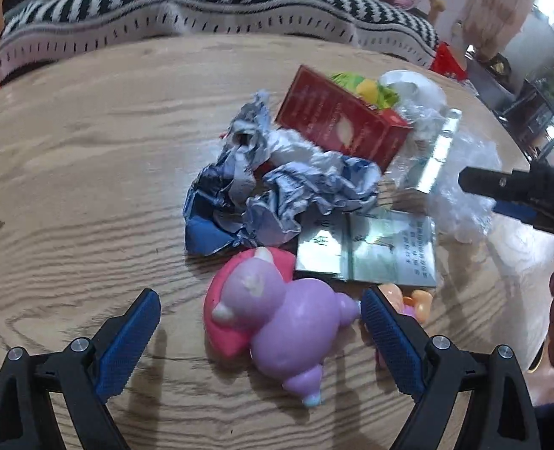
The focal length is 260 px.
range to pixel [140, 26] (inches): 18.2
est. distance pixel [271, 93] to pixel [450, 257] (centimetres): 22.6
